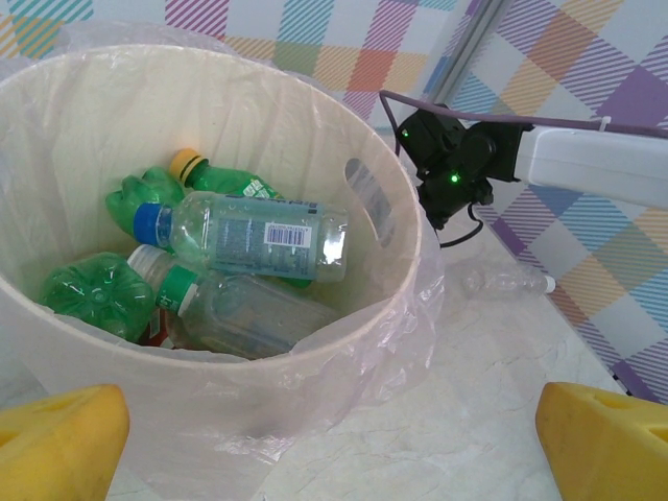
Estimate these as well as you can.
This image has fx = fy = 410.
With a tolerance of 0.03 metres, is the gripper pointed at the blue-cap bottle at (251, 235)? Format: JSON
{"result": false}
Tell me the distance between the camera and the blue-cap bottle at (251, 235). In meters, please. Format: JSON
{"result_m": 0.287}
